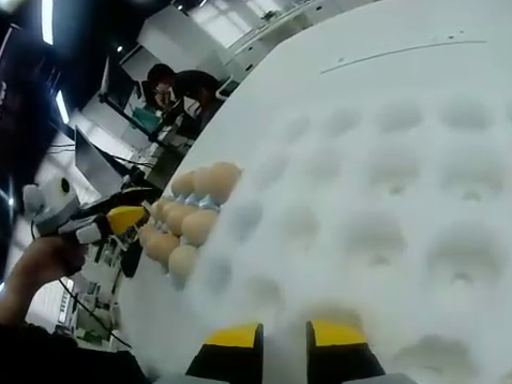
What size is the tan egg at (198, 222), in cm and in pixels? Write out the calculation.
Actual span: about 3.7 cm
Endpoints: (188, 242), (205, 210)
Apparent span = sqrt((205 - 188)^2 + (242 - 210)^2) = 36 px
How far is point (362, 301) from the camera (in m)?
0.10
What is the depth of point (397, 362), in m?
0.07
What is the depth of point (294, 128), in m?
0.22
